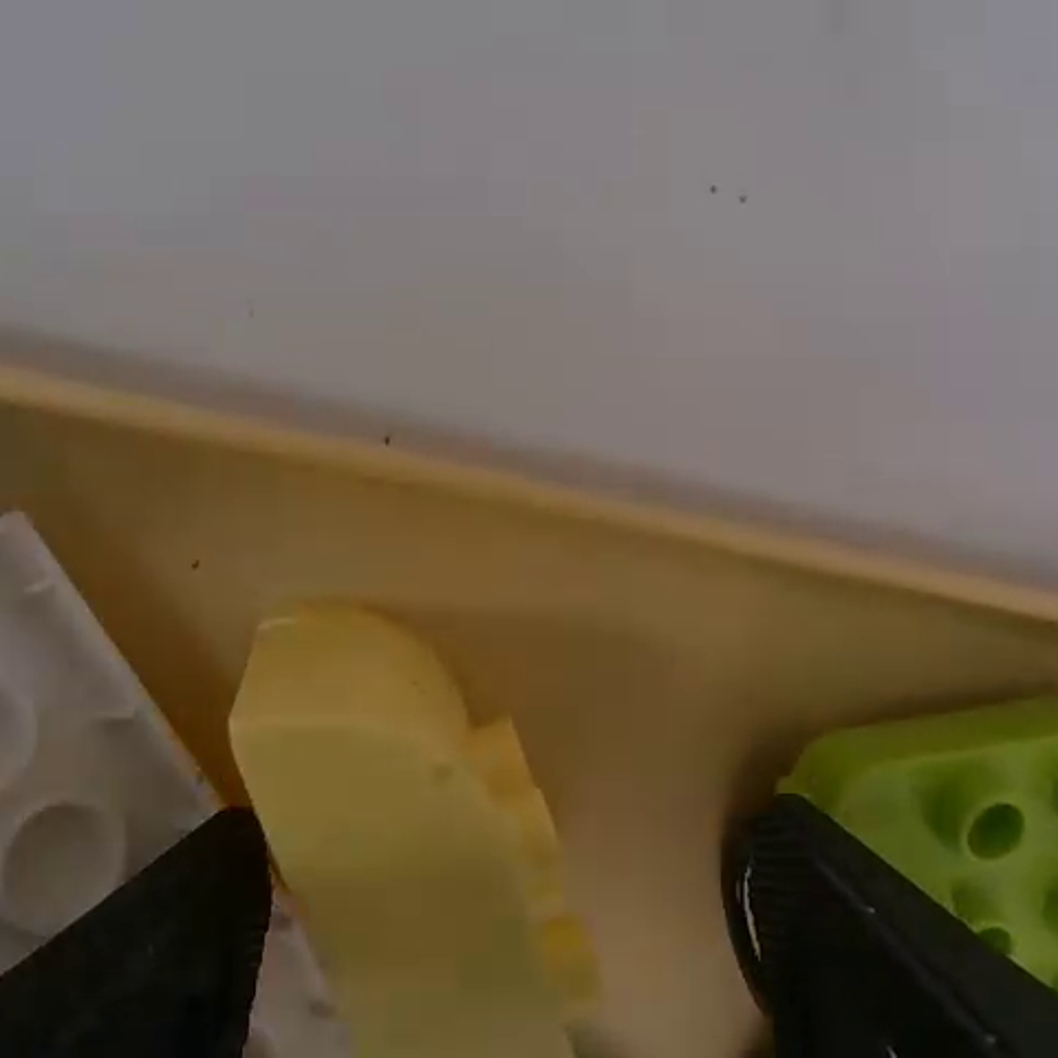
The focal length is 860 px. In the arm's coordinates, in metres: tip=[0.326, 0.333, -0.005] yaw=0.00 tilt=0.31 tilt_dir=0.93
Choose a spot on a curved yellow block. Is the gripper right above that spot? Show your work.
Curved yellow block: at (406, 862)
Going straight down, the gripper lands at: (514, 849)
Gap right in the picture ≈ -0.012 m
Gap up in the picture ≈ 0.006 m
Picture right, in the arm's axes = (cos(yaw), sin(yaw)) = (cos(0.00), sin(0.00)) = (1.000, 0.000)
Picture up, in the arm's axes = (-sin(yaw), cos(yaw)) = (0.000, 1.000)
Move = gap right × picture right + gap up × picture up = -0.012 × (1.000, 0.000) + 0.006 × (0.000, 1.000) = (-0.012, 0.006) m
Target = tip + move = (0.326, 0.333) + (-0.012, 0.006) = (0.314, 0.339) m
Distance to move = √((-0.012)² + 0.006²) = 0.013 m
Lined up (within 0.02 m)? 0.013 < 0.02, so yes
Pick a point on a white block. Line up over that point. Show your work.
White block: at (18, 761)
Going straight down, the gripper lands at: (514, 849)
Gap right in the picture ≈ -0.051 m
Gap up in the picture ≈ 0.012 m
Picture right, in the arm's axes = (cos(yaw), sin(yaw)) = (cos(0.00), sin(0.00)) = (1.000, 0.000)
Picture up, in the arm's axes = (-sin(yaw), cos(yaw)) = (0.000, 1.000)
Move = gap right × picture right + gap up × picture up = -0.051 × (1.000, 0.000) + 0.012 × (0.000, 1.000) = (-0.051, 0.012) m
Target = tip + move = (0.326, 0.333) + (-0.051, 0.012) = (0.275, 0.345) m
Distance to move = √((-0.051)² + 0.012²) = 0.052 m
Lined up before moving (within 0.02 m)? 0.052 ≥ 0.02, so no
